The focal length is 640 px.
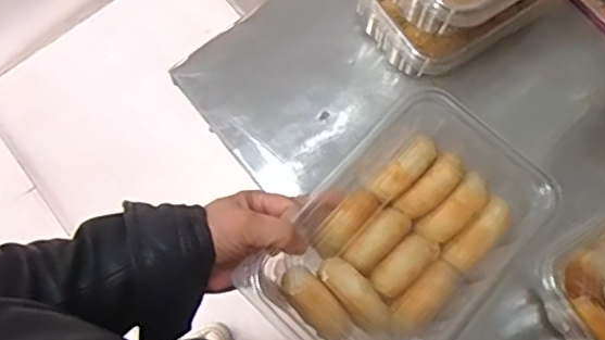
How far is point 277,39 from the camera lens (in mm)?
625

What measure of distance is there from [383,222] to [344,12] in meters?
0.235

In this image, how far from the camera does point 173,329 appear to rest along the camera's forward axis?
471mm

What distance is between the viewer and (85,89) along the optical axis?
1513 mm

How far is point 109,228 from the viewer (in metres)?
0.437

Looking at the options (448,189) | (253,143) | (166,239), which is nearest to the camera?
(166,239)

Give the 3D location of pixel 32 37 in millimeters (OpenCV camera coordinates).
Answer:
(-648, -317, 1477)

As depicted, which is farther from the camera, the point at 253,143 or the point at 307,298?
the point at 253,143

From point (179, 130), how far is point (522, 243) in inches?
48.00

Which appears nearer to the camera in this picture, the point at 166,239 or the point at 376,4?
the point at 166,239

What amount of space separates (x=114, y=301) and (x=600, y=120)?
687 millimetres

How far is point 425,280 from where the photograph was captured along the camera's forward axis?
1.577ft

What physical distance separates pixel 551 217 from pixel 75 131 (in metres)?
1.272

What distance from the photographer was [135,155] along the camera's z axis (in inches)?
61.99

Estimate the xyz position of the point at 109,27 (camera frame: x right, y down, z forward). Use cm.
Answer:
(-47.3, -34.8, 151.6)

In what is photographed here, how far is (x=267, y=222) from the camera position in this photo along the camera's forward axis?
0.442m

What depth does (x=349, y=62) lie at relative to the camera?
62.3 cm

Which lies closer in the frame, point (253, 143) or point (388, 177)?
point (388, 177)

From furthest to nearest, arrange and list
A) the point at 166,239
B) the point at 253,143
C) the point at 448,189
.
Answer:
the point at 253,143, the point at 448,189, the point at 166,239

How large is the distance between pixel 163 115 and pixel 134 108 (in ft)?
0.243

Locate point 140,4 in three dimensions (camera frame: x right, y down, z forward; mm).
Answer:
(-398, -405, 1525)

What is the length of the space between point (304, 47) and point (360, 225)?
20.9 cm

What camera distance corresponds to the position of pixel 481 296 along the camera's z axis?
1.507ft
